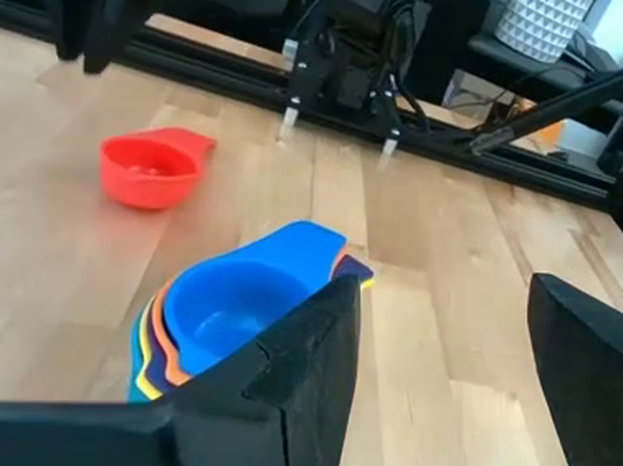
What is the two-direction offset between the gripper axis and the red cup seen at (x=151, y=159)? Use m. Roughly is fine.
0.18 metres to the left and 0.04 metres down
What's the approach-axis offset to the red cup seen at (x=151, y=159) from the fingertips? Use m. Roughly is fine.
0.26 metres
